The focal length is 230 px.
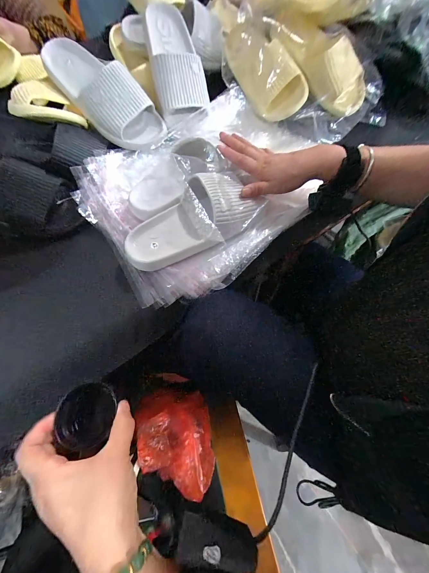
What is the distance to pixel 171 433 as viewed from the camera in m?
0.489

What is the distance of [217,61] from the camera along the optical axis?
21.03 inches

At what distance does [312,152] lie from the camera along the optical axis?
361 mm

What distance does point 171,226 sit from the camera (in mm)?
388

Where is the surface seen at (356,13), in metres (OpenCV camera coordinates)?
(0.282, -0.541, 0.453)

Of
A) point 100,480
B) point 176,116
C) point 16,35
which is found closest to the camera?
point 100,480

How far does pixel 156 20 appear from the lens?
1.527 ft

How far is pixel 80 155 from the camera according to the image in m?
0.406

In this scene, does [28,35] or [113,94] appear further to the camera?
[28,35]

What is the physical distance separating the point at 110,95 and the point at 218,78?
311 mm

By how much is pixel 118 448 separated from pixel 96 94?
540 mm

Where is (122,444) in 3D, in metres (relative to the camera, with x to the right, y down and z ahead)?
(-0.085, 0.146, 0.211)

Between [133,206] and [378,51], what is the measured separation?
1.906ft

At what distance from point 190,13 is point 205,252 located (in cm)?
54.6

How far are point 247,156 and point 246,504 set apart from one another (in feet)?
1.807

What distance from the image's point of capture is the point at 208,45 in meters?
0.519

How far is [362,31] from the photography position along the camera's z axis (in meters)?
0.454

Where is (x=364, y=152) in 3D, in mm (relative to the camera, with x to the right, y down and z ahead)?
(232, -206, 353)

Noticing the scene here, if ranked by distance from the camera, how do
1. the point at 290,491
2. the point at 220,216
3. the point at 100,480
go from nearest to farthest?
the point at 100,480
the point at 220,216
the point at 290,491

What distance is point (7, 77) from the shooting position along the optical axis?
0.546 metres

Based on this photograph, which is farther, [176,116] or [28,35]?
[28,35]

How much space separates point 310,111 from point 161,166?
0.333 m

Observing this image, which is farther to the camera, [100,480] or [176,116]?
[176,116]
